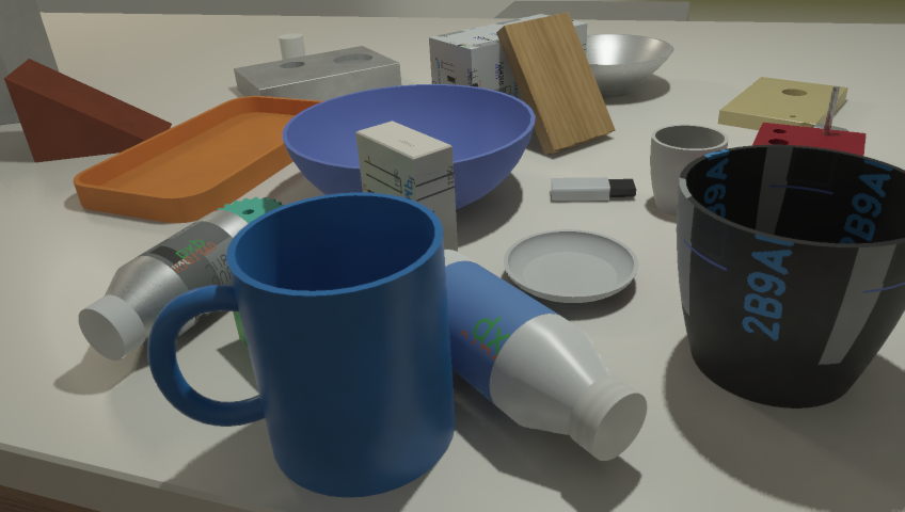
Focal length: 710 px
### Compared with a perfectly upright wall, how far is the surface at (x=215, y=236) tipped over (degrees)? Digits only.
60

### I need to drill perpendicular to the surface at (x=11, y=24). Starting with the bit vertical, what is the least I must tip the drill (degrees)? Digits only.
90

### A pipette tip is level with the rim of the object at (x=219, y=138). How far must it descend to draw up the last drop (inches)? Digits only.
0.6

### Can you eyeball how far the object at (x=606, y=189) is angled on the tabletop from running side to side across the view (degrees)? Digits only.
5

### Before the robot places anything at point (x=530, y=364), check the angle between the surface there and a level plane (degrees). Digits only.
47

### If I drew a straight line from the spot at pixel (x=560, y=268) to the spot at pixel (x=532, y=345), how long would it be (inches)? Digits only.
5.5

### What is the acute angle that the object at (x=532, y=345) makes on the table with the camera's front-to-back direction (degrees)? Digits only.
34

